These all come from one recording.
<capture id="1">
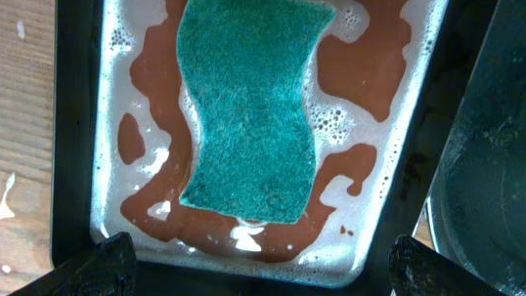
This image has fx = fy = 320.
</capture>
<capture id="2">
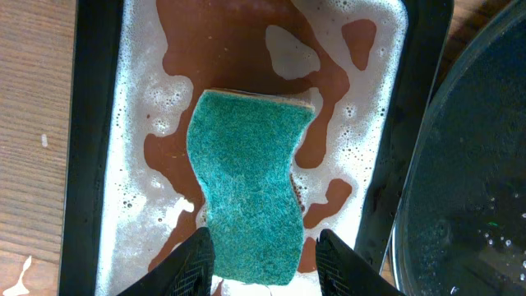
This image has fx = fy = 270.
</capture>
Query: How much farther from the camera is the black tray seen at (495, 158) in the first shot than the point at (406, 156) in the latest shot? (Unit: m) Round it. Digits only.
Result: 0.03
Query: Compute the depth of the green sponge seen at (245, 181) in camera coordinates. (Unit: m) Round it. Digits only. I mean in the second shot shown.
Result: 0.16
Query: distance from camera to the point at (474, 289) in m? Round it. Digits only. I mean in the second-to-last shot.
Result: 0.06
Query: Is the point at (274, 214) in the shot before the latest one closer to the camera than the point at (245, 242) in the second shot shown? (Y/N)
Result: N
